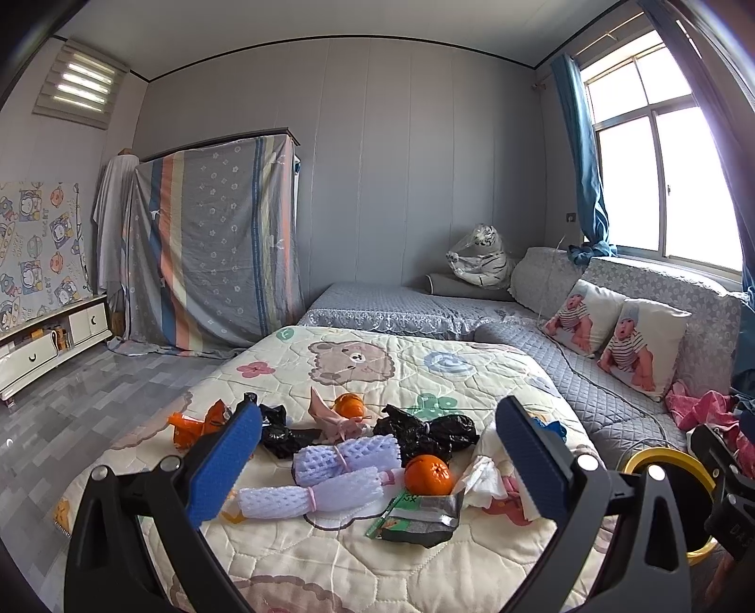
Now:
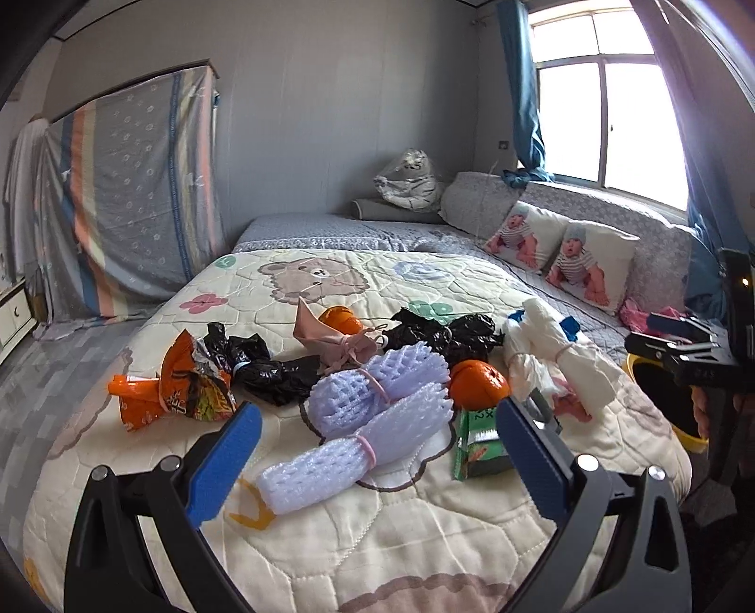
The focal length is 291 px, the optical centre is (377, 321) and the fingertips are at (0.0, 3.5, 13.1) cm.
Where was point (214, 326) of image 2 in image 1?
[249, 396]
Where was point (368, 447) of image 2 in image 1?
[312, 496]
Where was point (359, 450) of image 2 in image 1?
[305, 496]
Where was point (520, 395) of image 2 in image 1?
[454, 491]
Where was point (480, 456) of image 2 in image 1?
[389, 526]
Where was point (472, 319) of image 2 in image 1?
[451, 419]
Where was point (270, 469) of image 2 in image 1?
[245, 489]
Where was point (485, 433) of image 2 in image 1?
[402, 512]
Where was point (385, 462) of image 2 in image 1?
[325, 510]
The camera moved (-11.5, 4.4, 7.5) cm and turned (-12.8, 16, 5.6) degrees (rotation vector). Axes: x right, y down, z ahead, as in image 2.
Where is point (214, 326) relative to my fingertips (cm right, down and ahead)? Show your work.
In image 1: (249, 396)
Lens distortion: large, but it mostly cancels out here
Without the rotation = (249, 396) rotated by (12.8, -16, -5.6) degrees = (150, 354)
Disparity in x = 150 - 214 = -64 px
Pixels from centre = 150 - 377 = -227 px
Depth = (focal length * move right - pixels from centre * move ahead) / disparity = (291 * (-11.5) - (-227) * 7.5) / (-64) = (-3346.5 - (-1702.5)) / (-64) = -1644 / (-64) = 25.7 cm
Right of the camera: about -16.2 cm
Down from the camera: about 0.5 cm
From the fingertips = (right, down, depth) - fingertips = (-16.2, 0.5, 25.7) - (0.0, 3.5, 13.1) = (-16.2, -3.0, 12.6) cm
Between the fingers? no
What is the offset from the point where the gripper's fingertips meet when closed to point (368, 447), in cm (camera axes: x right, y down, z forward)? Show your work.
In image 1: (312, 496)
Lens distortion: too large to triangulate
Depth by eye: about 17.7 cm
Right of the camera: about -0.6 cm
Down from the camera: about 8.3 cm
From the fingertips = (right, down, depth) - fingertips = (-0.6, 8.3, 17.7) - (0.0, 3.5, 13.1) = (-0.6, 4.8, 4.6) cm
Between the fingers? no
